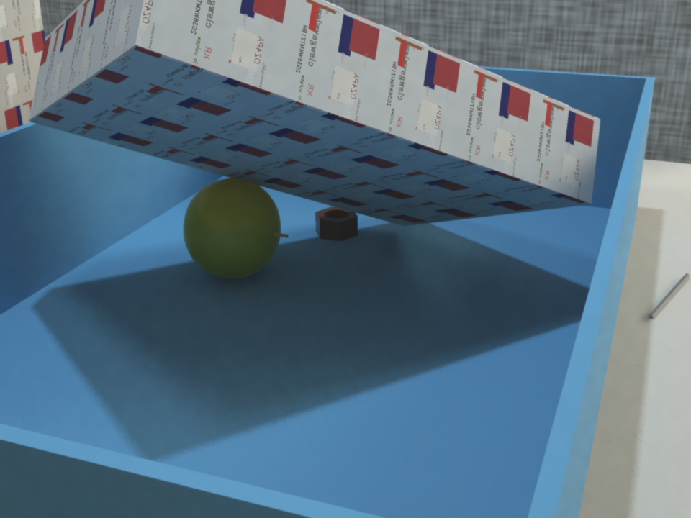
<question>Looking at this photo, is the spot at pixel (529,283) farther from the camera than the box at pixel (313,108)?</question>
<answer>yep</answer>
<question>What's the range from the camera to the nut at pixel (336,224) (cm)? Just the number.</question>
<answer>69.6</answer>
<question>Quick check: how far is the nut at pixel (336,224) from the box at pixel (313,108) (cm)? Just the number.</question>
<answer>26.0</answer>
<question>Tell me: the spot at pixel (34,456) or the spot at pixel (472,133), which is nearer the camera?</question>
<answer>spot at pixel (34,456)</answer>
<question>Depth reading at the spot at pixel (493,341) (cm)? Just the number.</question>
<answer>54.7</answer>
